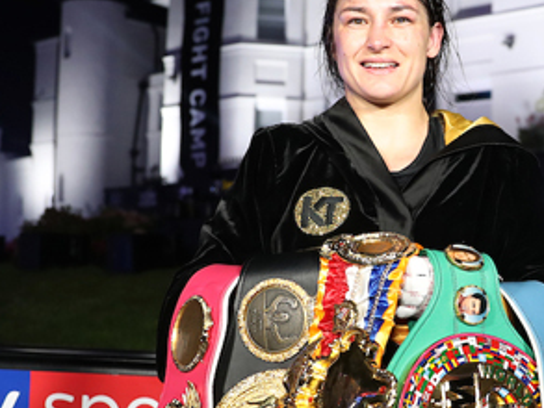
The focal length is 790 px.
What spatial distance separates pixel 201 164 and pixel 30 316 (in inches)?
755

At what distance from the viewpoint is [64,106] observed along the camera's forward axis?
3459 cm

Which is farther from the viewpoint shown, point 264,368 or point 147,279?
point 147,279

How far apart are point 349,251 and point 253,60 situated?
29327mm

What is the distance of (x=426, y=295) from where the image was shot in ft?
4.22

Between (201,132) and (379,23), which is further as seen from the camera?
(201,132)

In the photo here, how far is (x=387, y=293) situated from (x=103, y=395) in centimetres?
187

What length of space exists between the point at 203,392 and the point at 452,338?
425 millimetres

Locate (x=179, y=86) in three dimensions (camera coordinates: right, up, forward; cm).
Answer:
(-347, 449, 3152)

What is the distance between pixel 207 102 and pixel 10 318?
2015cm

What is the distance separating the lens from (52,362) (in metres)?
2.92

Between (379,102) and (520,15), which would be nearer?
(379,102)

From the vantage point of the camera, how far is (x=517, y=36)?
83.8 ft

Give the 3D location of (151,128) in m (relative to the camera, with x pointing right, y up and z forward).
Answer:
(-4.95, 3.10, 34.38)

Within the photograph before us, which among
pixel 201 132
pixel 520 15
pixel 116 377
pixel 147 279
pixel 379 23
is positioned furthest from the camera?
pixel 201 132

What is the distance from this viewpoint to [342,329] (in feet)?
4.00

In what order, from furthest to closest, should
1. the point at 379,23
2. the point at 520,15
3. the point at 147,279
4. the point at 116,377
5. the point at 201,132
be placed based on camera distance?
1. the point at 201,132
2. the point at 520,15
3. the point at 147,279
4. the point at 116,377
5. the point at 379,23

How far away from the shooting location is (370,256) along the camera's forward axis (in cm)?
128

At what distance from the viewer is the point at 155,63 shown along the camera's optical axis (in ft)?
118

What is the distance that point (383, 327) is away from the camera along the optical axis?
1.25m

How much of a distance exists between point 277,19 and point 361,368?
30410 millimetres

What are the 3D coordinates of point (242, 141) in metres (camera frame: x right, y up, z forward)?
(-1.02, 2.24, 29.45)

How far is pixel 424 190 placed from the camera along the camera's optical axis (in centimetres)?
166
